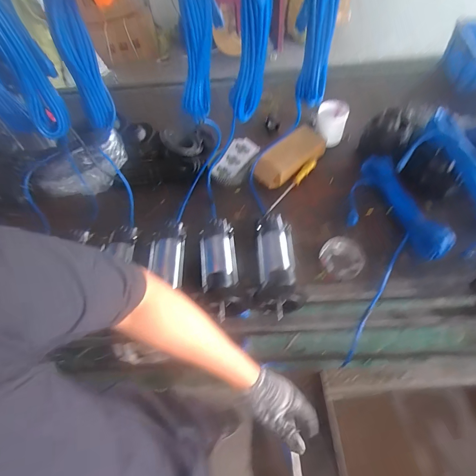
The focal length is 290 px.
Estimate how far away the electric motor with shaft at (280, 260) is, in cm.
68.8
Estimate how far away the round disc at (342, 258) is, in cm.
76.0
